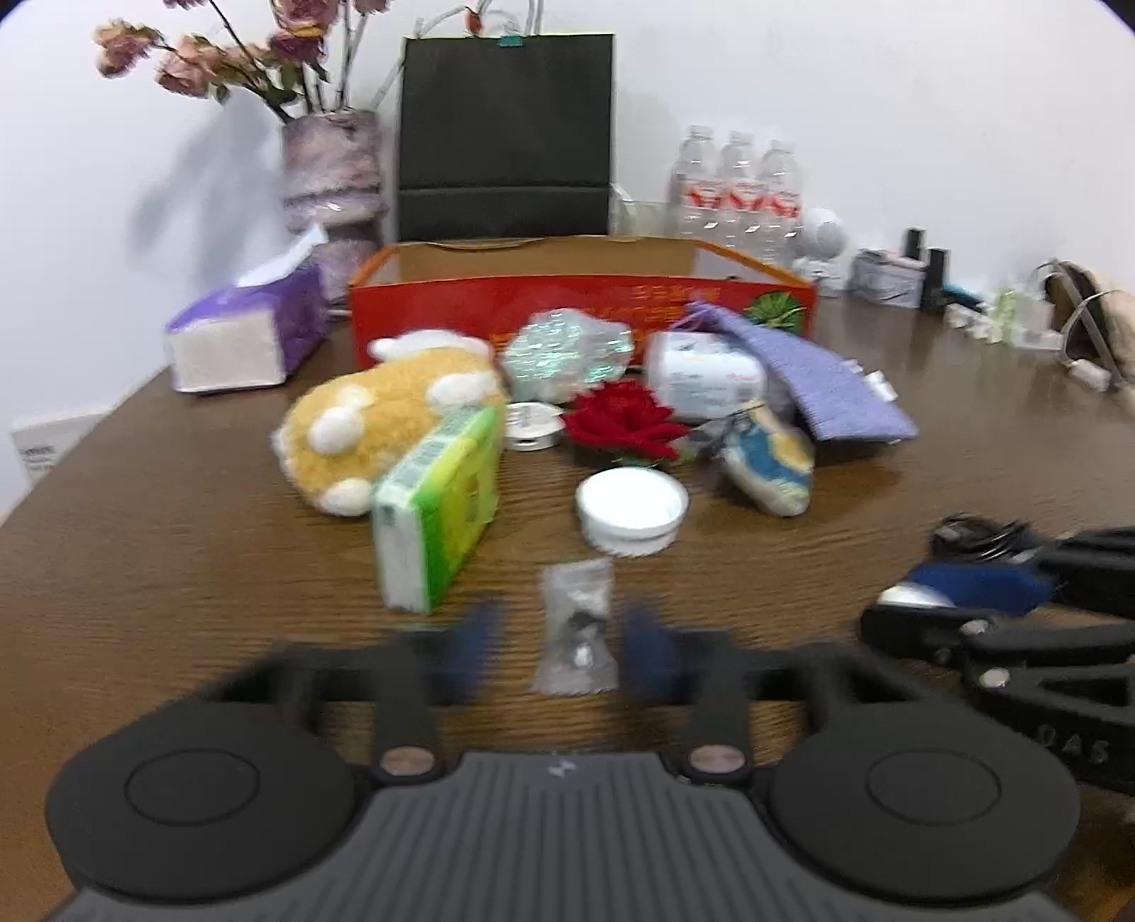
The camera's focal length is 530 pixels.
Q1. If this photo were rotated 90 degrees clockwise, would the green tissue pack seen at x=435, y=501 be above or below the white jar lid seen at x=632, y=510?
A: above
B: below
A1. A

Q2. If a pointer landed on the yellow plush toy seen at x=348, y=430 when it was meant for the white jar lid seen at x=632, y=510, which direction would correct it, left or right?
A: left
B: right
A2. B

